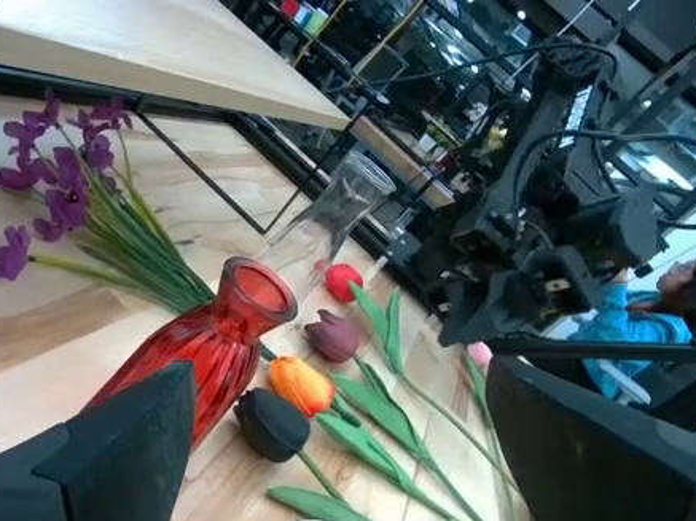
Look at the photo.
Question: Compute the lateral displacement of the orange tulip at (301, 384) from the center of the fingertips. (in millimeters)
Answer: Left: 9 millimeters

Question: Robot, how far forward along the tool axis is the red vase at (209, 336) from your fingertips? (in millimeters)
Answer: Roughly 100 millimeters

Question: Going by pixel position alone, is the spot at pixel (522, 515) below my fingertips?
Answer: Yes

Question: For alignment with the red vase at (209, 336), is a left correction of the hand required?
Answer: Yes

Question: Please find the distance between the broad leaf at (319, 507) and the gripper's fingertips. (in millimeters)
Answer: Roughly 216 millimeters

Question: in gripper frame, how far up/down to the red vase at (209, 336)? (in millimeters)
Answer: Down: 36 millimeters

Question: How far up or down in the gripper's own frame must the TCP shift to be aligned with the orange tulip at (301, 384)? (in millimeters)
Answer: Down: 116 millimeters

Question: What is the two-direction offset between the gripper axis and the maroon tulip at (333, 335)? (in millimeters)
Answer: Right: 17 millimeters; down: 123 millimeters

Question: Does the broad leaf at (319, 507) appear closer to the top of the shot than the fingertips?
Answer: No

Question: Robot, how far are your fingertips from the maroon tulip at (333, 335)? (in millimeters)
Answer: Roughly 315 millimeters

